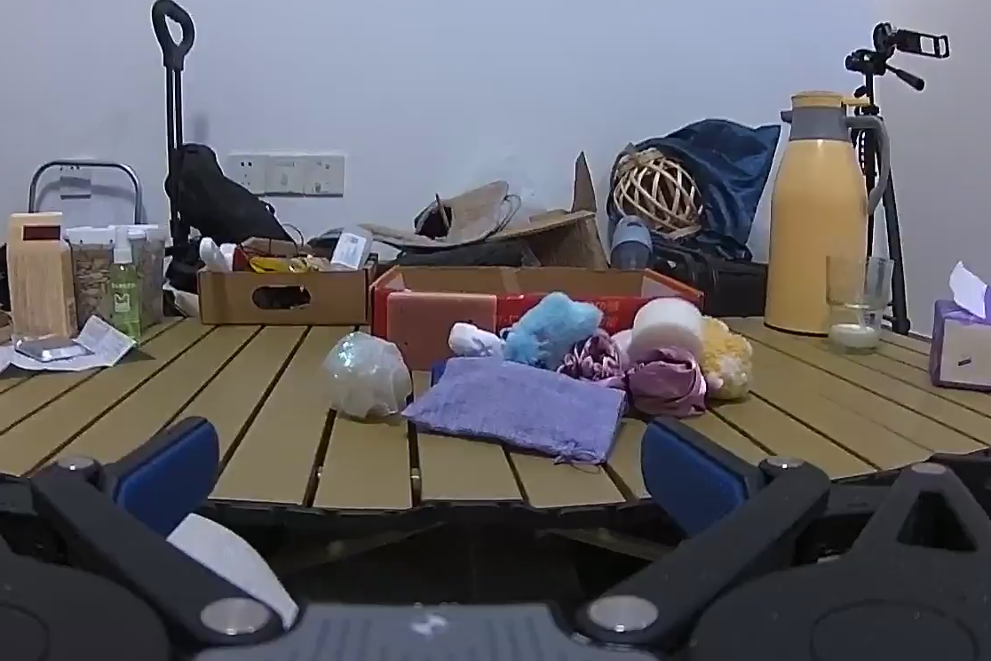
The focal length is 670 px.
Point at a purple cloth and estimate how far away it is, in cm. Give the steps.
Pixel: (526, 406)
Edge pixels: (432, 387), (616, 428)
Span in the image = sqrt((616 - 432)^2 + (428 - 387)^2) = 189 px
Physical span: about 12.7 cm
Distance = focal length * physical span / span in the image = 670 * 12.7 / 189 = 45.0 cm
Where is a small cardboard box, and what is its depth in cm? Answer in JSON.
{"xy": [230, 298], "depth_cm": 79.1}
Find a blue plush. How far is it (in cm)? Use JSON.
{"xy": [541, 338], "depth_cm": 51.5}
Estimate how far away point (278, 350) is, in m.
0.671
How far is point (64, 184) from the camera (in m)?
1.338
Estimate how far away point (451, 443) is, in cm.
41.3
